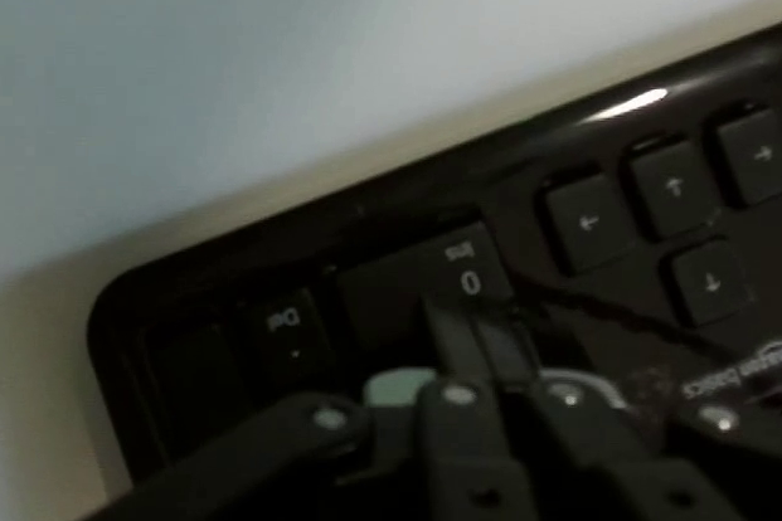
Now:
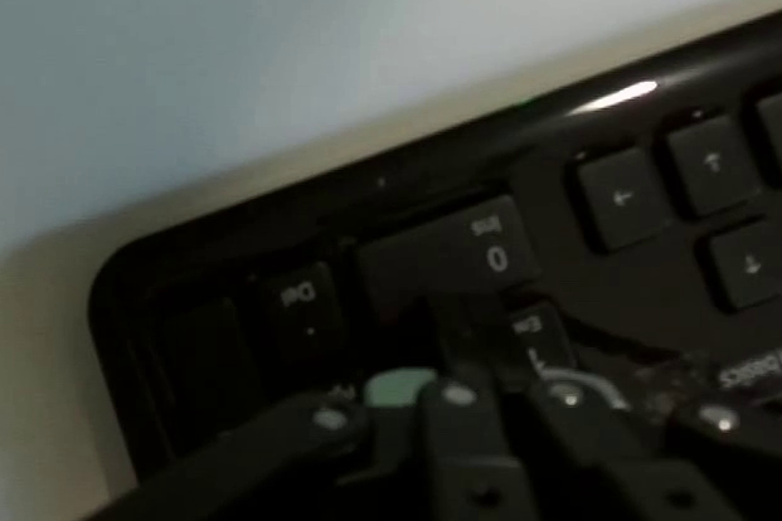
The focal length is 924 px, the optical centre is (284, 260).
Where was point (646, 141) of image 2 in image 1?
[611, 167]
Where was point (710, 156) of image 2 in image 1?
[672, 181]
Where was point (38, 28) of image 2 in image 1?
[33, 68]
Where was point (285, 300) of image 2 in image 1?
[271, 325]
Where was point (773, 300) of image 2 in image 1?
[733, 315]
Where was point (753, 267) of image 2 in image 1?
[713, 285]
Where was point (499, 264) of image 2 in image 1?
[472, 288]
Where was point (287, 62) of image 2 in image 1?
[270, 95]
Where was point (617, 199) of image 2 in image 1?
[584, 224]
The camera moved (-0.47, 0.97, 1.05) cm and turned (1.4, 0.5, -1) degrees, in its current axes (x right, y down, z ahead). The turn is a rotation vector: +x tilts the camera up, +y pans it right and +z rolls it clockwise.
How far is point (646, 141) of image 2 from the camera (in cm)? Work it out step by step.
In image 1: (611, 167)
Lens distortion: small
Corrected for the turn = (611, 167) rotated by (-1.4, -0.5, 1) degrees = (603, 196)
Disparity in y = 196 − 141 = 55 px
Pixels from centre = 196 − 260 = -64 px
Depth = (focal length × move down − pixels from centre × move ahead) / disparity = (924 × 0.97 − (-64) × 1.05) / 55 = (896.28 − (-67.2)) / 55 = 963.48 / 55 = 17.5 cm
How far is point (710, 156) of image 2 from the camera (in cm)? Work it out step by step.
In image 1: (672, 181)
Lens distortion: small
Corrected for the turn = (672, 181) rotated by (-1.4, -0.5, 1) degrees = (663, 211)
Disparity in y = 211 − 156 = 55 px
Pixels from centre = 211 − 260 = -49 px
Depth = (focal length × move down − pixels from centre × move ahead) / disparity = (924 × 0.97 − (-49) × 1.05) / 55 = (896.28 − (-51.45)) / 55 = 947.73 / 55 = 17.2 cm
